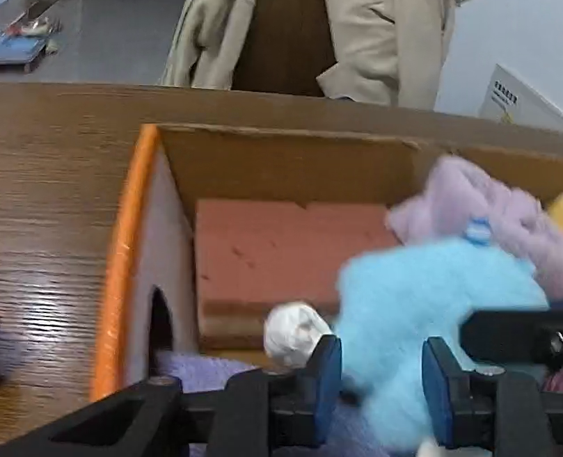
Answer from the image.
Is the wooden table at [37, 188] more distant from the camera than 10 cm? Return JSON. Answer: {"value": true}
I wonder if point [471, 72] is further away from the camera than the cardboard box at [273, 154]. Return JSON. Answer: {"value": true}
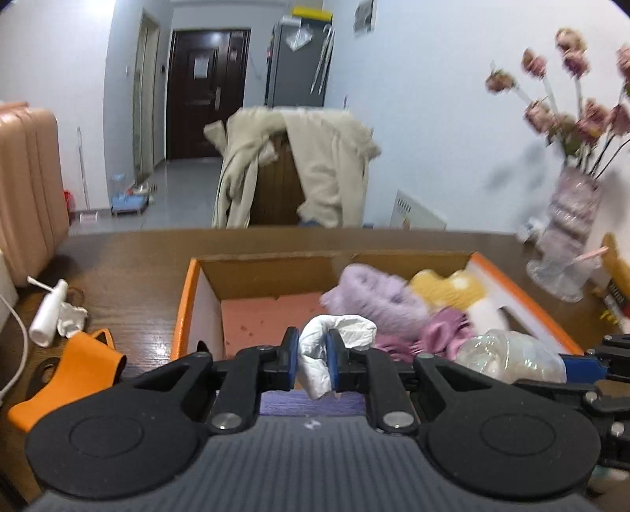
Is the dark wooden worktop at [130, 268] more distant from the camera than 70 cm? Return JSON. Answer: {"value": false}
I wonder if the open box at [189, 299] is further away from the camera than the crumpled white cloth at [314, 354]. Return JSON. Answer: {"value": true}
